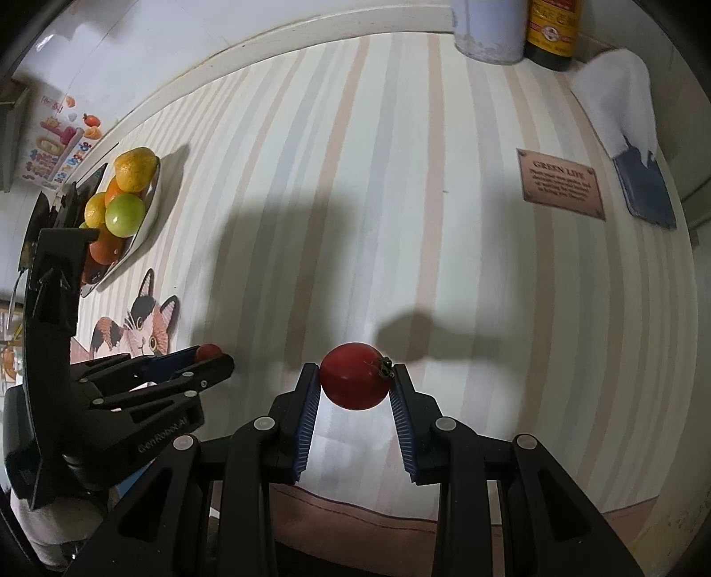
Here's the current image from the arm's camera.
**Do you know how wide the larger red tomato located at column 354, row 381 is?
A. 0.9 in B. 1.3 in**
B. 1.3 in

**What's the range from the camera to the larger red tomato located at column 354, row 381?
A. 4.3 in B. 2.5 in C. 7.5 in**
A. 4.3 in

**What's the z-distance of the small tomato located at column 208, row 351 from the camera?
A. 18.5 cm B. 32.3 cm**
A. 18.5 cm

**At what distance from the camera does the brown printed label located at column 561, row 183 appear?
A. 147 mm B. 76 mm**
A. 147 mm

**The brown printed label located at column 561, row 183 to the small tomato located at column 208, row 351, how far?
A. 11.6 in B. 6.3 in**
A. 11.6 in

